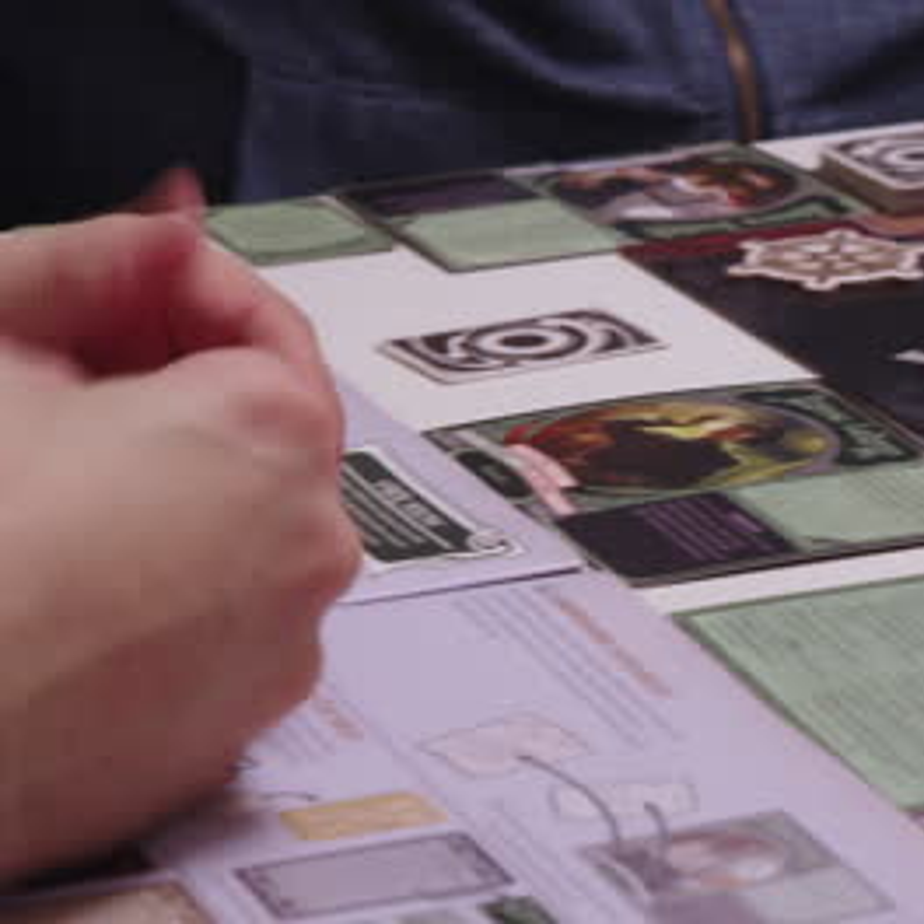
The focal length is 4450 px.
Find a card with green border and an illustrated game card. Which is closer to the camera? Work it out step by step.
Card with green border: pixel (292, 232), depth ≈ 124.6 cm
Illustrated game card: pixel (729, 477), depth ≈ 104.9 cm
Compare the depths: 104.9 < 124.6
Closer: illustrated game card
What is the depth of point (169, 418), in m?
0.871
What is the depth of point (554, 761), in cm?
91.0
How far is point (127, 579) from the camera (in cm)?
85.3
